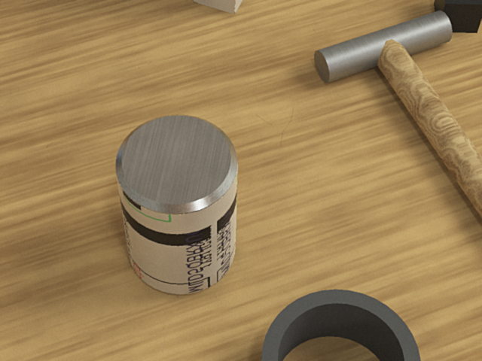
How far apart are the can at [178, 202] and the hammer at [412, 88] in real space, point to point?

approx. 9.8 in

depth from camera for the hammer at [412, 88]

approx. 28.6 in

Can you tell if the can at [178, 202] is more than 50 in away from the camera? Yes or no?

no

The surface at [139, 129] — depth?

approx. 23.3 in

Along the viewing direction, how far away is the surface at [206, 116]?

approx. 29.0 in

Does the surface at [117, 19] or the surface at [133, 295] sit farther from the camera?

the surface at [117, 19]

How far off is the surface at [227, 128] from whoever took this picture?

approx. 28.8 in

